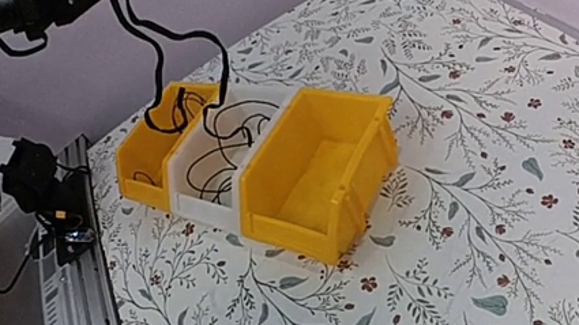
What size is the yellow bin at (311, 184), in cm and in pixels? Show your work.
Real span ≈ 18.2 cm
Edge pixels: (281, 246), (356, 93)
Span in pixels = sqrt((356 - 281)^2 + (246 - 93)^2) = 170 px
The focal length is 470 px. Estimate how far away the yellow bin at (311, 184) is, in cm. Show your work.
Distance from the camera = focal length * real span / span in pixels = 470 * 18.2 / 170 = 50.3 cm
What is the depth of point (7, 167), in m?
0.539
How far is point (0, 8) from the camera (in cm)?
32.8
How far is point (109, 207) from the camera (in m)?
0.654
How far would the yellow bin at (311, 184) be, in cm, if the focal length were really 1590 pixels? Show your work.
Distance from the camera = focal length * real span / span in pixels = 1590 * 18.2 / 170 = 170.2 cm
